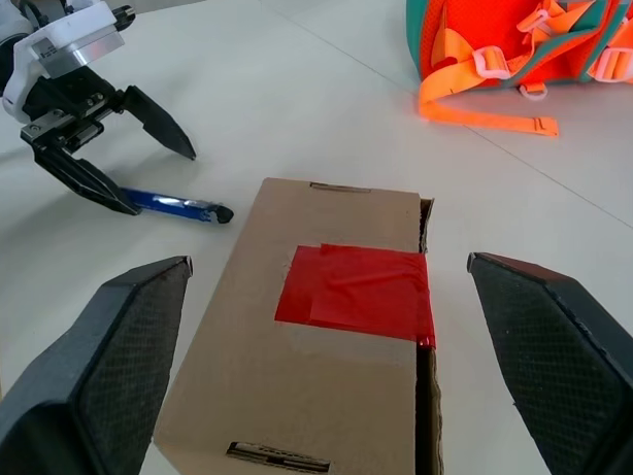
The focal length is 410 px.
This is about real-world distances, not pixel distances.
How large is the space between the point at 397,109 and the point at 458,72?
0.062 metres

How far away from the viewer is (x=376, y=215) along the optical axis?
0.678ft

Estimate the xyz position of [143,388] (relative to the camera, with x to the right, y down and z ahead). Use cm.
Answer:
(-3.1, 2.8, 7.3)

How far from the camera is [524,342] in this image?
80 millimetres

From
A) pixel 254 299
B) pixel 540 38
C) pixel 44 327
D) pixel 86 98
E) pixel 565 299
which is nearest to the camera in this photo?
pixel 565 299

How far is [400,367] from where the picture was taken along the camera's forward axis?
0.147 metres

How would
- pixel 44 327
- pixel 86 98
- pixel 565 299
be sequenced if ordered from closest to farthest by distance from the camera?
pixel 565 299 < pixel 44 327 < pixel 86 98

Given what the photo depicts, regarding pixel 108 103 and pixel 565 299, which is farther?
pixel 108 103

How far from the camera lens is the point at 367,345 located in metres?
0.154

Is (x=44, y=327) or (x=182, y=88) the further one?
(x=182, y=88)

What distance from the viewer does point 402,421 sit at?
134mm

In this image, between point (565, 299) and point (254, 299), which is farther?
point (254, 299)

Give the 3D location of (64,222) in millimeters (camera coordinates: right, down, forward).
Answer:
(-179, -11, 285)

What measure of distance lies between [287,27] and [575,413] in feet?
1.869

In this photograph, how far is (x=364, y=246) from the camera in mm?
192

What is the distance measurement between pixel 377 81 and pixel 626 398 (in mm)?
416

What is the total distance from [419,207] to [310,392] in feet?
0.367

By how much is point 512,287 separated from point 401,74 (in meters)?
0.404

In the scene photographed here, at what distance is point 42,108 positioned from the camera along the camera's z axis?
270 mm

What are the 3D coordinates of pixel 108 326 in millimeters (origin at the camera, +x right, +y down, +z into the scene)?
(-34, 14, 66)

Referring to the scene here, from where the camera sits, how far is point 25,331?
0.227 meters

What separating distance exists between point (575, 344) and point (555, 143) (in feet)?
1.111

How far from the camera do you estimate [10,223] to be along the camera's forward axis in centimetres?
28.4
